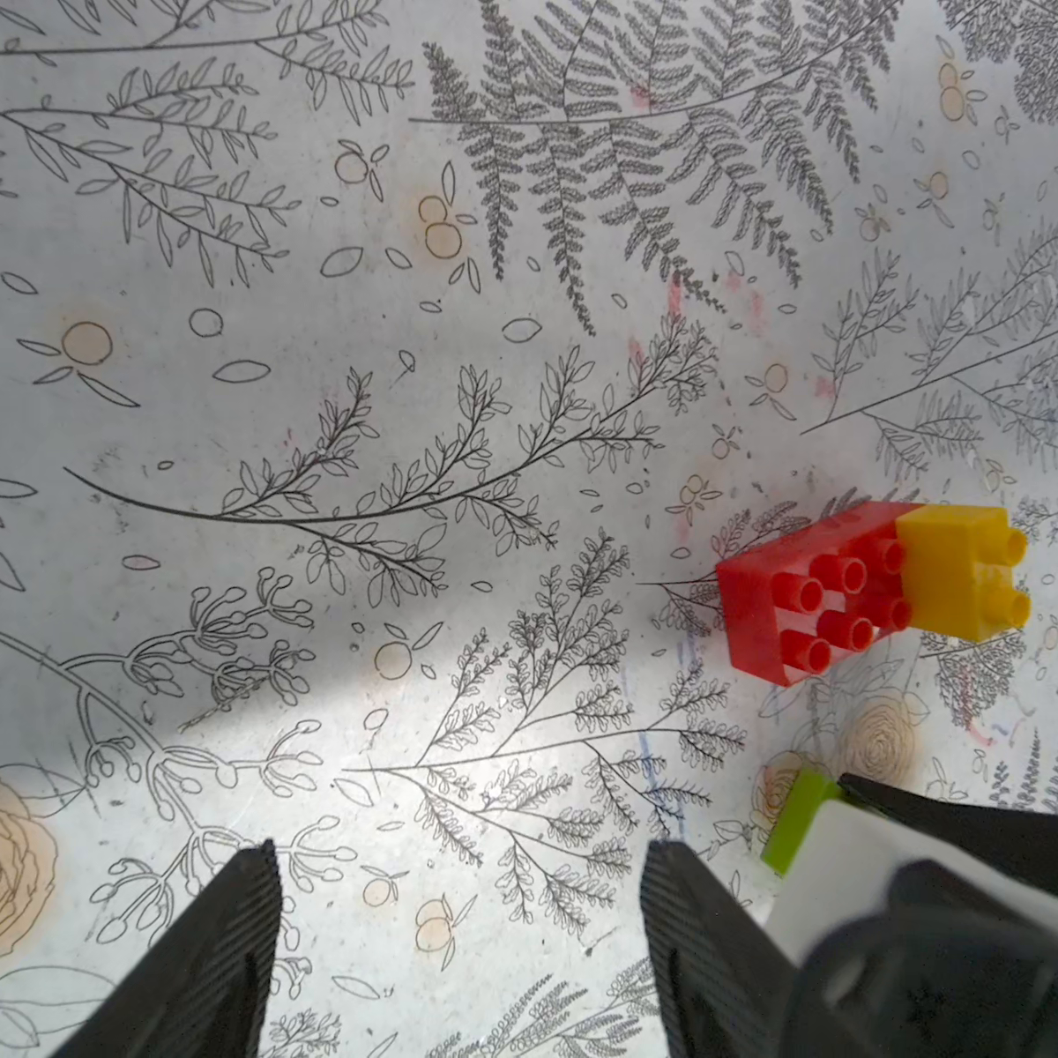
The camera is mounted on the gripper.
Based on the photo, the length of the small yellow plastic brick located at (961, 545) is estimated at 3cm.
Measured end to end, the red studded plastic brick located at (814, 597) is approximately 5cm.
